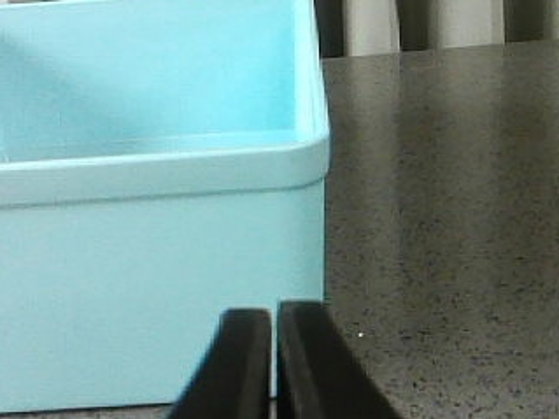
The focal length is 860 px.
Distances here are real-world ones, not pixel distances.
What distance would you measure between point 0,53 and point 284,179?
14.51 inches

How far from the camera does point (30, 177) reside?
0.274m

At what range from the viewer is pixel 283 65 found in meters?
0.574

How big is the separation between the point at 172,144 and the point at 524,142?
23.3cm

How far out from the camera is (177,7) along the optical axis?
1.836 ft

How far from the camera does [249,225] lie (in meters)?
0.282

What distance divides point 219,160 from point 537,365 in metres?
0.150

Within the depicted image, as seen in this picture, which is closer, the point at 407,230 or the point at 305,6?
the point at 407,230

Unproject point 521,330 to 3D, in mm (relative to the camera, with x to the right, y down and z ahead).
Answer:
(98, 49, 352)

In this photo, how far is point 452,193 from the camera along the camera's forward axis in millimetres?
479

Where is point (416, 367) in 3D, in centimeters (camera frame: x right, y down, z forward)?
(5.3, 6.0, 33.5)

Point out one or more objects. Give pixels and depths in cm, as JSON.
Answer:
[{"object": "blue box", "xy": [30, 270], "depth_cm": 29.2}]

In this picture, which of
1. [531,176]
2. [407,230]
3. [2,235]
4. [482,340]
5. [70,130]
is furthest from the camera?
[70,130]

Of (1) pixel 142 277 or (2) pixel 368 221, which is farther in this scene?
(2) pixel 368 221

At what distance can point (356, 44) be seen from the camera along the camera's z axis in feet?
2.530

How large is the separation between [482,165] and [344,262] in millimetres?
139

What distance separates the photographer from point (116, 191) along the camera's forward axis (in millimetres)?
276

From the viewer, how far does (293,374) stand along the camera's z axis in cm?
9.7
